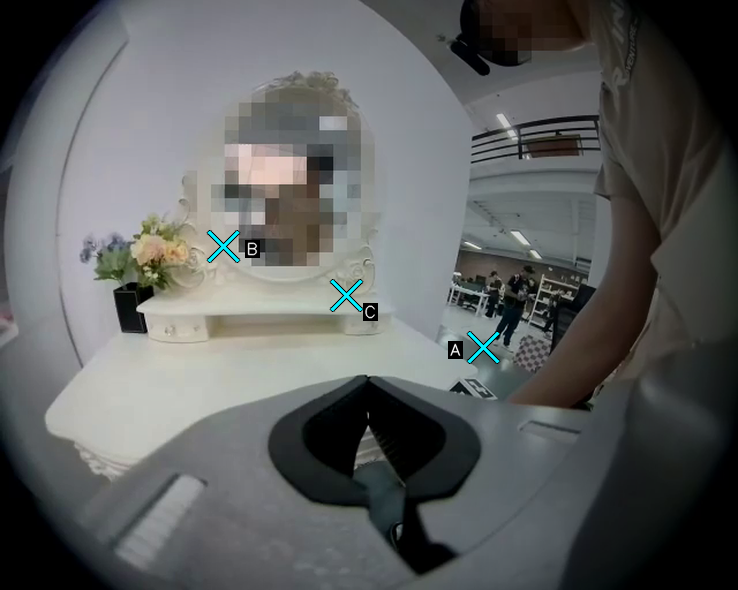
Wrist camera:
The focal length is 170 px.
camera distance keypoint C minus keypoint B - 24.0 centimeters
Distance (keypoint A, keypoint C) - 315.8 centimeters
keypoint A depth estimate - 273.9 centimeters
